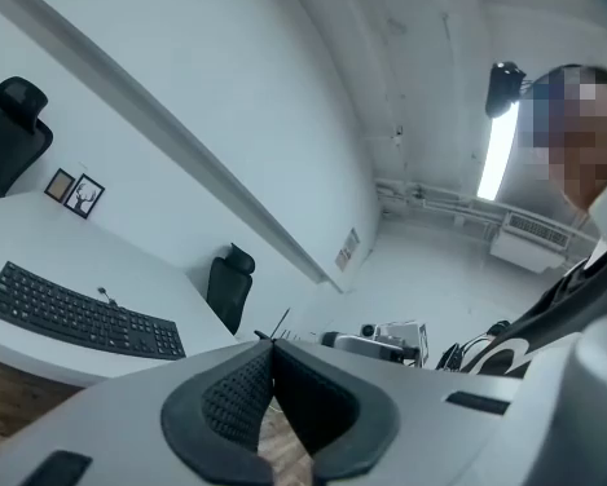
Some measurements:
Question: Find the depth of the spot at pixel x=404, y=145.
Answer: 200.5 centimetres

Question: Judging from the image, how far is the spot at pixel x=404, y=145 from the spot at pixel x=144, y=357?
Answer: 262.2 centimetres

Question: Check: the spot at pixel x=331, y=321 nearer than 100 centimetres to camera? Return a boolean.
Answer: False

